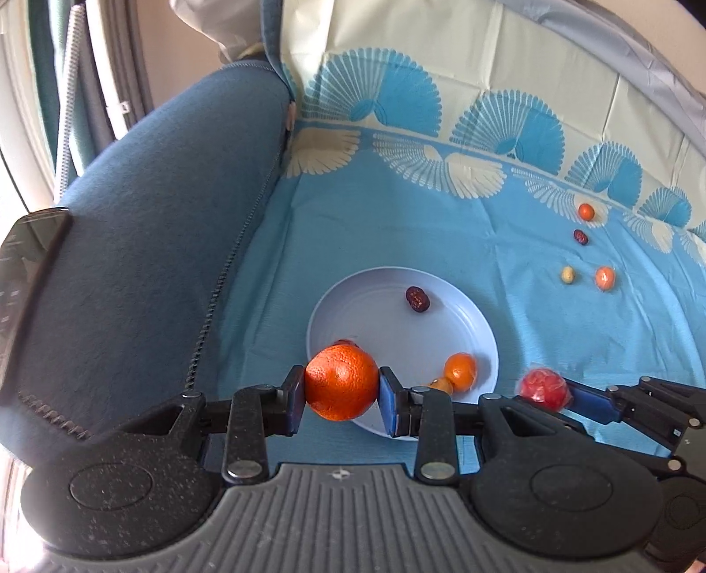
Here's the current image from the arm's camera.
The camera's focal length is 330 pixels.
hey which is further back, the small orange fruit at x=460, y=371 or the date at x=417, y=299 the date
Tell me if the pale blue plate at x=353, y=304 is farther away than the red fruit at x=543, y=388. yep
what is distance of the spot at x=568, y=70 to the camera approx. 43.3 cm
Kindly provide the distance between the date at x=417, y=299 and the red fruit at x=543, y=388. approx. 20.9 cm
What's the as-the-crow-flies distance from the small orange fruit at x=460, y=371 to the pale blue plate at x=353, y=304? approx. 13.4 cm
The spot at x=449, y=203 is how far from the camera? approx. 50.6 cm
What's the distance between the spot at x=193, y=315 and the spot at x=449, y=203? approx. 42.3 cm
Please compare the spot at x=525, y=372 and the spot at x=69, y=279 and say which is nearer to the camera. the spot at x=69, y=279
